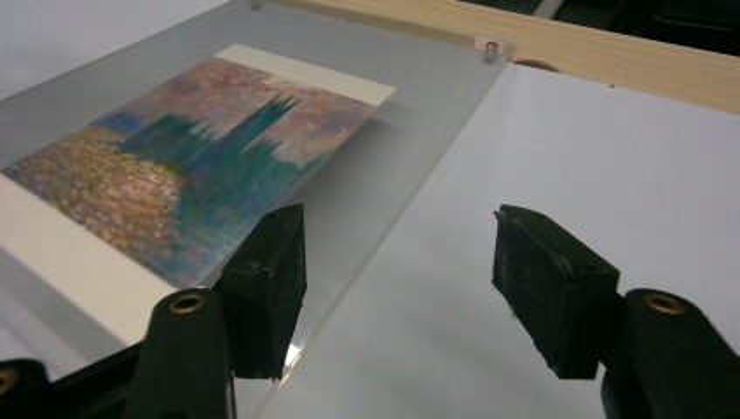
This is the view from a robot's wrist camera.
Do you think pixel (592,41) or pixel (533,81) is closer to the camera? pixel (533,81)
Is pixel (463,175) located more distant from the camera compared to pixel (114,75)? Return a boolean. false
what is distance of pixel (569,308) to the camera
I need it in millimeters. 69 millimetres
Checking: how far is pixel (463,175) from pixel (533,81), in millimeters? 90 millimetres
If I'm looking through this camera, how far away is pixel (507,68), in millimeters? 257 millimetres
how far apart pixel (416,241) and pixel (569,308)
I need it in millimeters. 126 millimetres
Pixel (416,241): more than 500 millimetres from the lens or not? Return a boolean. false
